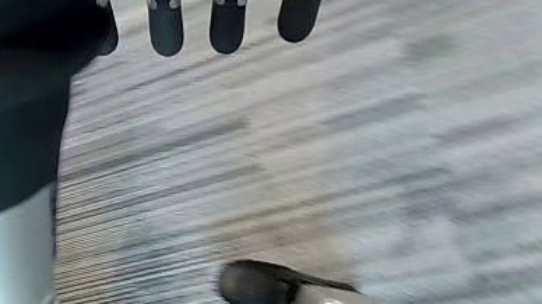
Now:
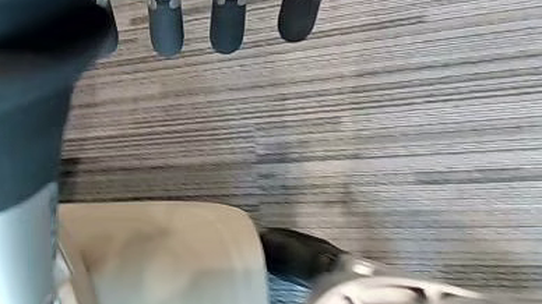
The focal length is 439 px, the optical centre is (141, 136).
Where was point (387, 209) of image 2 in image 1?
out of view
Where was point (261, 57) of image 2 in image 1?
[131, 218]
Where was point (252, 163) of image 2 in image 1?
out of view
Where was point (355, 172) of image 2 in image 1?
out of view
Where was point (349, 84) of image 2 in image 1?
[208, 236]
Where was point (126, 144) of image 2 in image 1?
out of view
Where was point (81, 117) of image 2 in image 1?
out of view
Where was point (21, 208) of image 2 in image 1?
on the gripper
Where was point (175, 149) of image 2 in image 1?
out of view
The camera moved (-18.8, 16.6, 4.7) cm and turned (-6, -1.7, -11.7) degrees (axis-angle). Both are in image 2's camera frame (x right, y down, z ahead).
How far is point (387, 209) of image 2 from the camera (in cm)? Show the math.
In image 1: out of view, so can't triangulate
Estimated depth ≈ 55.7 cm
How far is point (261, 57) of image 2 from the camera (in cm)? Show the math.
In image 1: (131, 218)
Lens distortion: small
Corrected for the turn = (131, 218) rotated by (6, 1.7, 11.7) degrees = (132, 169)
Disparity in x = 132 − 261 = -129 px
Pixels from centre = 132 − 141 = -9 px
Depth = (focal length × move right − pixels from centre × move ahead) ÷ disparity = (439 × (-18.8) − (-9) × 4.7) ÷ (-129) = (-8253.2 − (-42.3)) ÷ (-129) = -8210.9 ÷ (-129) = 63.7 cm
